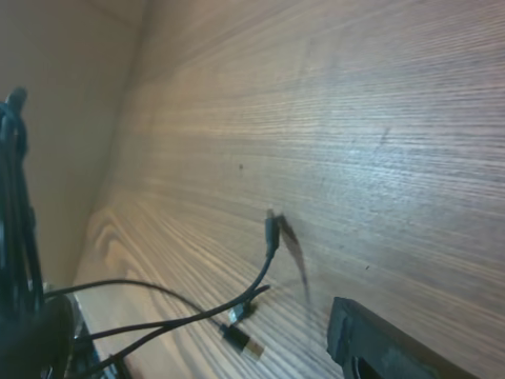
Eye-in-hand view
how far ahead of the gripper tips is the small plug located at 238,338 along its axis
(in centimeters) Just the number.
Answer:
15.8
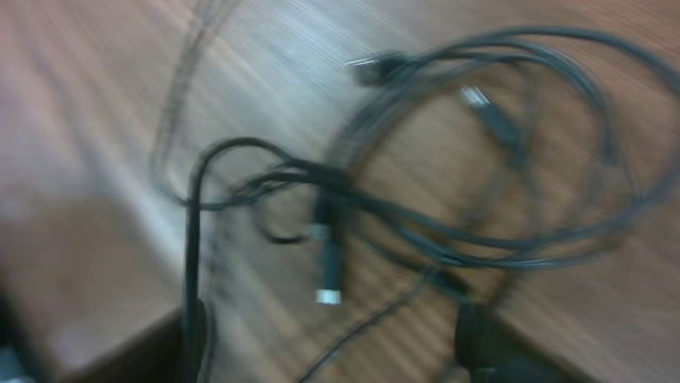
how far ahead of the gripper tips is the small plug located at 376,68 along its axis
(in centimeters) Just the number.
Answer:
14.2
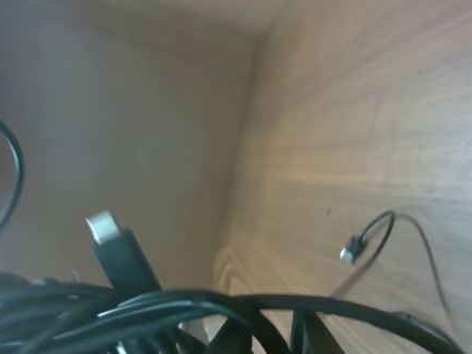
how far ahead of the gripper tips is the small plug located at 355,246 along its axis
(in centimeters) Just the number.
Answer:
23.3
